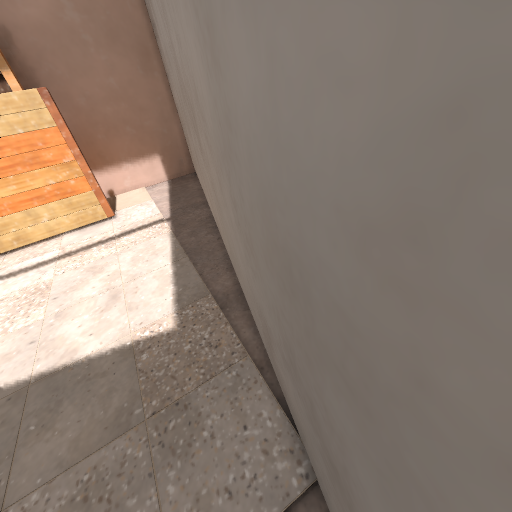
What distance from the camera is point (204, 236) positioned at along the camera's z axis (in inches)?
50.03

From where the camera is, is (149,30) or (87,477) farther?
(149,30)

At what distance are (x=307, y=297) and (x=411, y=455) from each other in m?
0.104

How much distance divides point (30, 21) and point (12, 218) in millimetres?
1135

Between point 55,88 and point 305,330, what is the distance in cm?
219.4

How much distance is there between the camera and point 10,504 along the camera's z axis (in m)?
0.498

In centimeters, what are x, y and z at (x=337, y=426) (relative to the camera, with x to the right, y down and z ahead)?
(7.5, 15.8, 21.7)

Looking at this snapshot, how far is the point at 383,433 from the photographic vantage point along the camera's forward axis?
13.3cm

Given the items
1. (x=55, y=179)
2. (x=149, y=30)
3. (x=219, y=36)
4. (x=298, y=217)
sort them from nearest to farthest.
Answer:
(x=298, y=217)
(x=219, y=36)
(x=55, y=179)
(x=149, y=30)

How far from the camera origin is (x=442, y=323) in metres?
0.072

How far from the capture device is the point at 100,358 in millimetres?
749

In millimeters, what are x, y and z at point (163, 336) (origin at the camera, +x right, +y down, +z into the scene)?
(-308, 268, 781)

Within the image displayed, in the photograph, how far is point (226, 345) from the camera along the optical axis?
72.2cm

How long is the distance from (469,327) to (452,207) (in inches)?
1.32

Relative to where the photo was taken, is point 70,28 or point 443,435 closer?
point 443,435

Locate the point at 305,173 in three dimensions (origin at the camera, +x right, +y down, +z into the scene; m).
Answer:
(0.027, -0.045, 0.129)

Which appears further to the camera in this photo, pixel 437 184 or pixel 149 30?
pixel 149 30

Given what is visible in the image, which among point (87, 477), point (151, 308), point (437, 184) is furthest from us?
point (151, 308)

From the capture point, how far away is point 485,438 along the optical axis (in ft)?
0.230

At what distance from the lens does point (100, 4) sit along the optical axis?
144.6cm

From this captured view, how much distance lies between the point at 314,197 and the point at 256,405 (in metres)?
0.607

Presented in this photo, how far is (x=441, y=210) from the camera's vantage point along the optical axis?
0.062 metres

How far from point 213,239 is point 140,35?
156.7 centimetres
